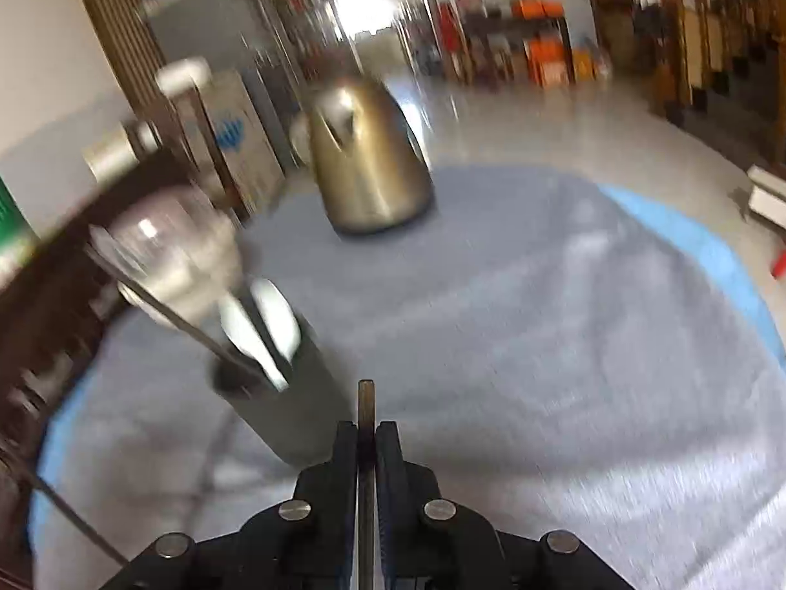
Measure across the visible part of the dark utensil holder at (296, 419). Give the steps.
True size ~ 7.3 cm
Opposite edges: (247, 423), (332, 376)
Apparent size = sqrt((332 - 247)**2 + (423 - 376)**2) = 97 px
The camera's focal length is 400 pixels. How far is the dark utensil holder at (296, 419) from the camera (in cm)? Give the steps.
Distance from the camera = focal length * true size / apparent size = 400 * 7.3 / 97 = 30.1 cm
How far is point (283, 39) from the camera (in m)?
3.007
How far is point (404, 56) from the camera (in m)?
3.789
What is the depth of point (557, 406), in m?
0.283
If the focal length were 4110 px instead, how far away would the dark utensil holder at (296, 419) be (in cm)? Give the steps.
Distance from the camera = focal length * true size / apparent size = 4110 * 7.3 / 97 = 309.3 cm
